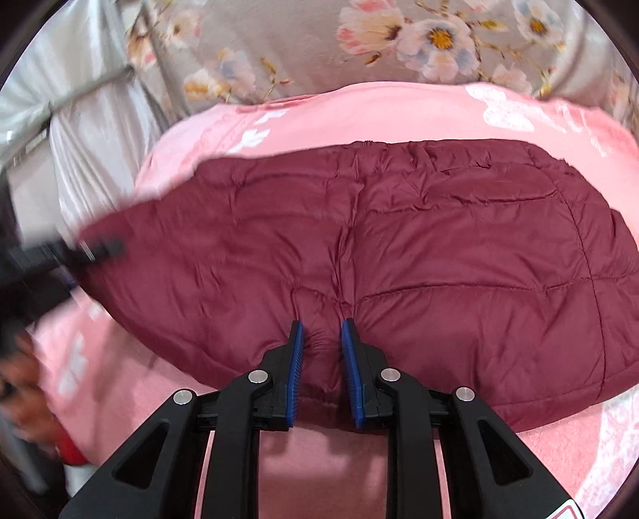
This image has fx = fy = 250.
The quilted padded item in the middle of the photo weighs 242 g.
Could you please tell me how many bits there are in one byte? Eight bits
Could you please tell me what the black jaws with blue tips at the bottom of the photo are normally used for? Gripping and picking things up
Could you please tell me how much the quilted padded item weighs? 242 g
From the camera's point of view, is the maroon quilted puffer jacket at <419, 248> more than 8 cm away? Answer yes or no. yes
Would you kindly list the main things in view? Quilted garment, patterned cloth, floral fabric, grippers, part of a hand
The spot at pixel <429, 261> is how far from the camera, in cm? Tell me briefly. 13.3 cm or so.
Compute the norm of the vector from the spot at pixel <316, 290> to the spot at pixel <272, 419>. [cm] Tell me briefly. roughly 8.8 cm
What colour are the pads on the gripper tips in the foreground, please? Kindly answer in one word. Blue
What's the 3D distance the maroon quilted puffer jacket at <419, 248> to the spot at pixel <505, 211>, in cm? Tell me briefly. Best guess: 8.0 cm.
